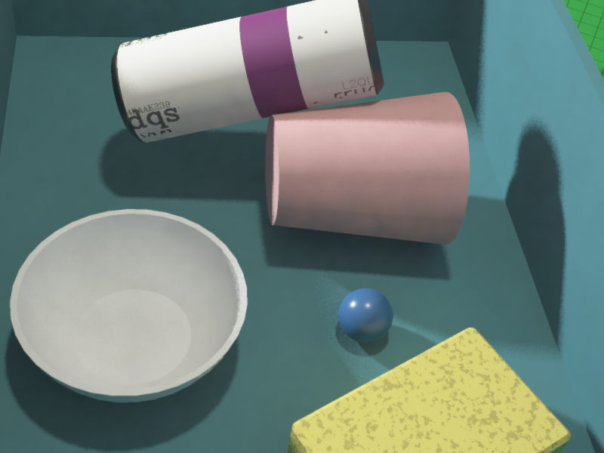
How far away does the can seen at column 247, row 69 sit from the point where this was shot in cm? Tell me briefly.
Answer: About 45.1 centimetres from the camera.
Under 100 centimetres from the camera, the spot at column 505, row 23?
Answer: yes
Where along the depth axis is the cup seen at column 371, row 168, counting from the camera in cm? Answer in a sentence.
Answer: The depth is 44.6 centimetres.
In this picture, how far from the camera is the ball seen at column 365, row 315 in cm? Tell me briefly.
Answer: About 43.7 centimetres.
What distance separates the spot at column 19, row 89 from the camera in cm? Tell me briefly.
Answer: Somewhere near 55.3 centimetres.
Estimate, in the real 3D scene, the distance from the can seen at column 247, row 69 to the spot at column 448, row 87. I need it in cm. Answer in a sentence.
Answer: The distance is about 19.2 centimetres.
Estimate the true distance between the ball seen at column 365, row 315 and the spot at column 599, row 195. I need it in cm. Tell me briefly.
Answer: Around 12.2 centimetres, point to point.
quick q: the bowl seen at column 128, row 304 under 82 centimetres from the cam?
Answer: yes
